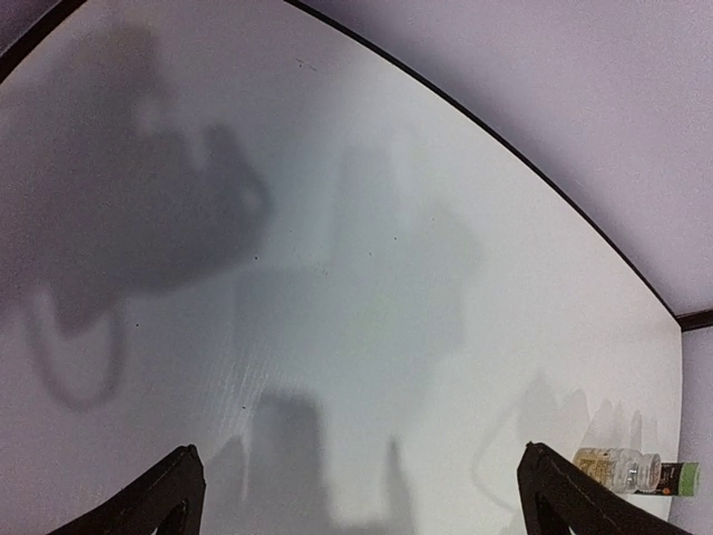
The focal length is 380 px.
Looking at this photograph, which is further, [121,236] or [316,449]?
[316,449]

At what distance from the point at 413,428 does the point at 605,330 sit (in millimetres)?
337

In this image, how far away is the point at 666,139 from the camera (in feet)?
1.09

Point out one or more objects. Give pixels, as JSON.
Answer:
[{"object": "green cap", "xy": [687, 479]}]

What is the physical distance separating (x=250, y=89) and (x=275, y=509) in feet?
0.95

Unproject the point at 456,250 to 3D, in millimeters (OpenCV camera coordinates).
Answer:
(92, -16, 316)

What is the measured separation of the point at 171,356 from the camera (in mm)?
195

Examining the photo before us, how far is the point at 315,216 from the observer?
261mm

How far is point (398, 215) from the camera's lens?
296 millimetres

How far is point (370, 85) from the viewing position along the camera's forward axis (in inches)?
12.72

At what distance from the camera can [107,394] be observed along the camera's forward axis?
172 mm

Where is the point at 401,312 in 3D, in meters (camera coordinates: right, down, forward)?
(0.039, 0.032, 0.274)

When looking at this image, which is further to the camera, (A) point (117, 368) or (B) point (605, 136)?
(B) point (605, 136)

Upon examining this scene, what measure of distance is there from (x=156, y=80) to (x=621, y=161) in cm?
51.7

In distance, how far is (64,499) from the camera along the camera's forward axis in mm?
142

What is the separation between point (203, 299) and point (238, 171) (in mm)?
89

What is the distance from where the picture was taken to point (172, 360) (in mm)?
194

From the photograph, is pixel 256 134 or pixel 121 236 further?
pixel 256 134
